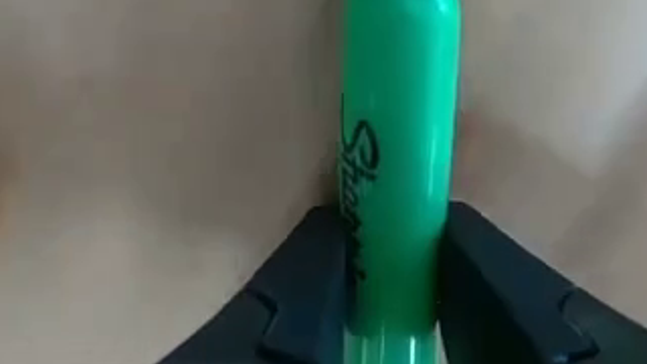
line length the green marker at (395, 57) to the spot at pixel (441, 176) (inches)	0.7
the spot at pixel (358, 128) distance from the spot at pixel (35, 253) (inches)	2.1
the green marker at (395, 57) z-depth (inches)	3.4
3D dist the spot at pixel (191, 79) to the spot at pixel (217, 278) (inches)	1.3
